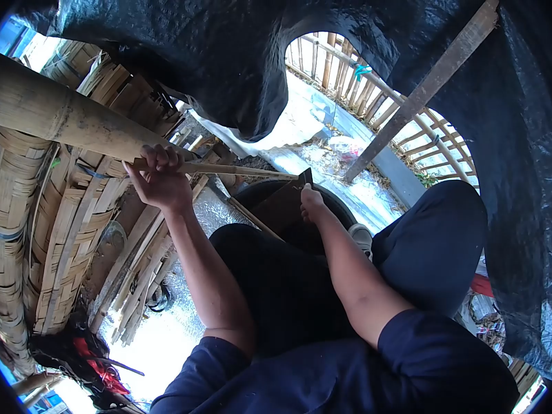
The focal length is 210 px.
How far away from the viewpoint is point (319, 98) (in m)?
1.069

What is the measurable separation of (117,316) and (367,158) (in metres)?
1.192

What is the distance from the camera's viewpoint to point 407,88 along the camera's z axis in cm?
51.9

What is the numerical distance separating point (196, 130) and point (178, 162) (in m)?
1.040

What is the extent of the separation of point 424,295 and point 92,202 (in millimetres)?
701

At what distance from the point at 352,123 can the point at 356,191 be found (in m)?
0.383

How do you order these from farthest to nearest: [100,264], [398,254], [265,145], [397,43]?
[265,145], [100,264], [397,43], [398,254]

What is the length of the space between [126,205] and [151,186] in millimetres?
451

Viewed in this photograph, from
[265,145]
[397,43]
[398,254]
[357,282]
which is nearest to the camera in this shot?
[398,254]

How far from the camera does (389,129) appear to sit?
629 millimetres

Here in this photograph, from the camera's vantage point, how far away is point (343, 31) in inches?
23.33

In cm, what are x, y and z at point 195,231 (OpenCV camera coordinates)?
(-13.7, 4.2, 34.1)

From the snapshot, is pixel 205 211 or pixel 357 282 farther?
pixel 205 211

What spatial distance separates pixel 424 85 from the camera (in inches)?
15.99

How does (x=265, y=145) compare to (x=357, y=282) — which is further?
(x=265, y=145)

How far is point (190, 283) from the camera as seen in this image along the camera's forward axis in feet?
1.104

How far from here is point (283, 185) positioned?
0.678 metres

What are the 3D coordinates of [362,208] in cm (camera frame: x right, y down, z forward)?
(43.9, 0.9, 101.4)

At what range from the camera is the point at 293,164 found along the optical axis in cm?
102.8

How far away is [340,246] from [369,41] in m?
0.679

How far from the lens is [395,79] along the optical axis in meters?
0.518

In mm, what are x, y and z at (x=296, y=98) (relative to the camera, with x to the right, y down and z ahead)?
(119, -641, 1139)
